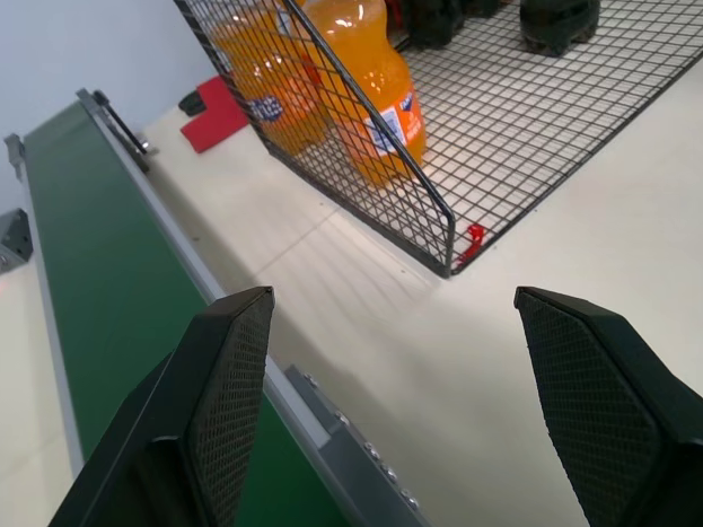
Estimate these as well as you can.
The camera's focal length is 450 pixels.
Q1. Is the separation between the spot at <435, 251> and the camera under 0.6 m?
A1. yes

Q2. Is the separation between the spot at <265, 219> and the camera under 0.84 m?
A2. yes

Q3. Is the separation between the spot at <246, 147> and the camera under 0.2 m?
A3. no

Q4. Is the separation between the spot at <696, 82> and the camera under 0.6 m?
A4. yes

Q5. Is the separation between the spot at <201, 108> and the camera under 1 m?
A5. yes

